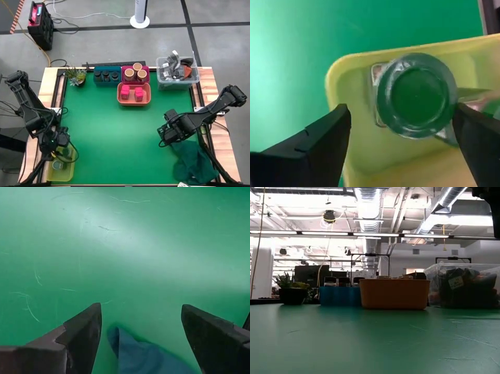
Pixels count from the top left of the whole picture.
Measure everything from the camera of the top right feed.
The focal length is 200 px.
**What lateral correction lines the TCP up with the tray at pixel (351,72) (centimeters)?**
left by 4.2

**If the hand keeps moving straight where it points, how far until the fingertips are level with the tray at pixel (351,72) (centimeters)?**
9.0

